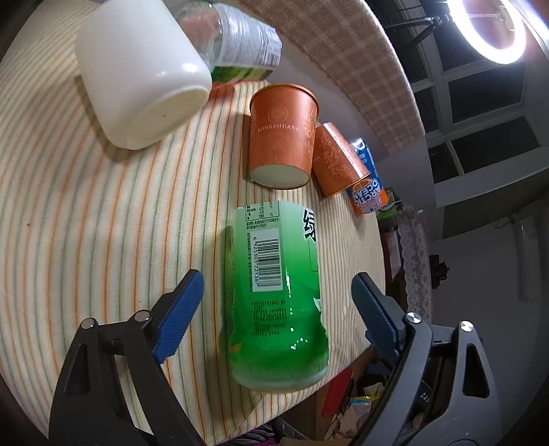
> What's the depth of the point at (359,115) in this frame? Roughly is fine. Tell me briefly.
That's 0.39 m.
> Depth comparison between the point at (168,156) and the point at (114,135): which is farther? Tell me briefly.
I'd go with the point at (168,156).
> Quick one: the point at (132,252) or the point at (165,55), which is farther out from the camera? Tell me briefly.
I'd go with the point at (132,252).
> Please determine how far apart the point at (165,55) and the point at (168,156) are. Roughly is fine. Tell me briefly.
That's roughly 0.08 m.
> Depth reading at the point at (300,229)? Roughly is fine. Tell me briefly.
Maybe 0.13 m.
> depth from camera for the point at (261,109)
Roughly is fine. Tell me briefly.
0.17 m from the camera.
